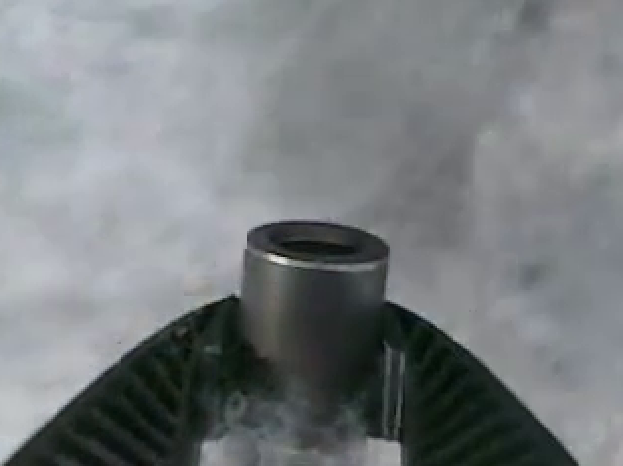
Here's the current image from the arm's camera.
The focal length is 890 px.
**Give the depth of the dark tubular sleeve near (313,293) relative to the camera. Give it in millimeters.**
111 mm

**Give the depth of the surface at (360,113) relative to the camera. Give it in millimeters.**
124 mm

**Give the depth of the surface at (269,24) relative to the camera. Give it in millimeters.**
118 mm

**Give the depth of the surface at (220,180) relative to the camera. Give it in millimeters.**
133 mm

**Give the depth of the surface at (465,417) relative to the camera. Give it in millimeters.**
106 mm

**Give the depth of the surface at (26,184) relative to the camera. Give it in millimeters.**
137 mm

